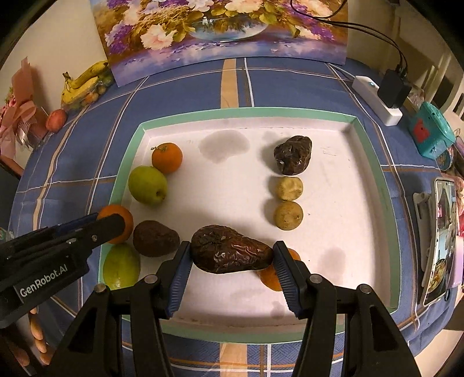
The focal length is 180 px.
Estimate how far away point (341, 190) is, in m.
0.166
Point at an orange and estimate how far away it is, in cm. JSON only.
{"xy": [166, 156], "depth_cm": 17.3}
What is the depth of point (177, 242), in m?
0.151
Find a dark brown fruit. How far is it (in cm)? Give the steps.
Location: (219, 249)
Edge pixels: (232, 228), (232, 272)
Size in pixels = 272 - 228 = 44 px
True size ≈ 2.8 cm
Depth = focal length · true size / size in pixels = 180 · 2.8 / 44 = 11.5 cm
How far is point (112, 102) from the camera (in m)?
0.299
